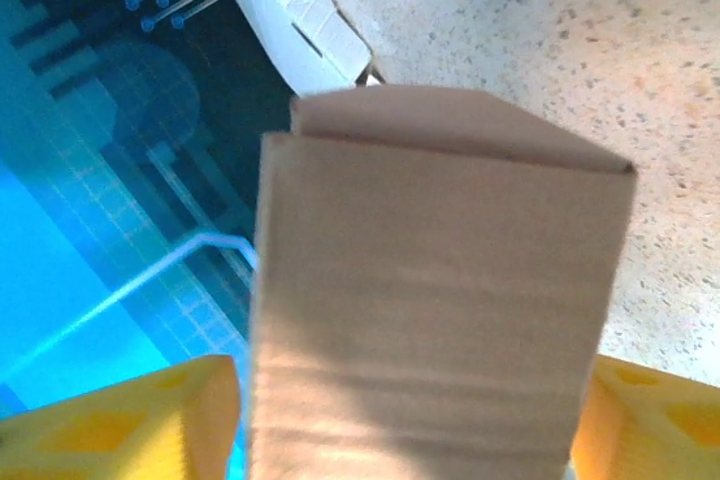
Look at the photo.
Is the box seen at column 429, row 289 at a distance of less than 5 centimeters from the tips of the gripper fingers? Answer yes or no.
Yes

